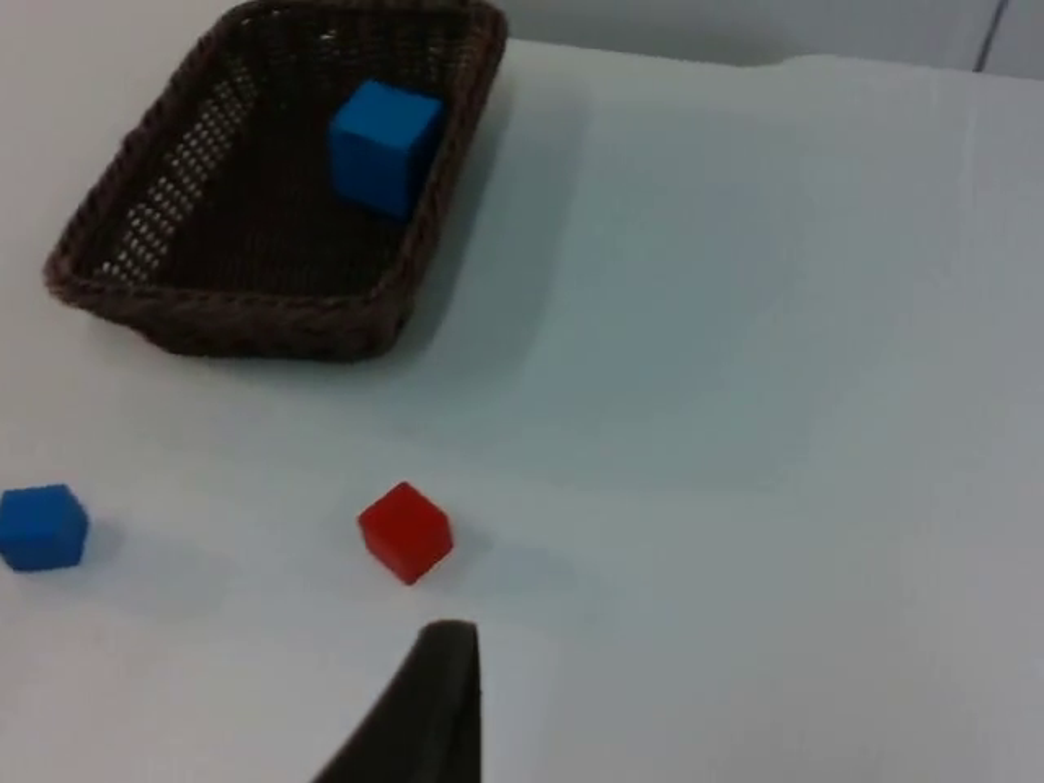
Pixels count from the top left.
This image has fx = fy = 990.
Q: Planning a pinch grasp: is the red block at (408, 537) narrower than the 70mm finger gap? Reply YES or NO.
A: YES
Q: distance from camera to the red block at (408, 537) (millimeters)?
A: 436mm
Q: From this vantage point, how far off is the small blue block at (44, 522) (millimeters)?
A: 445mm
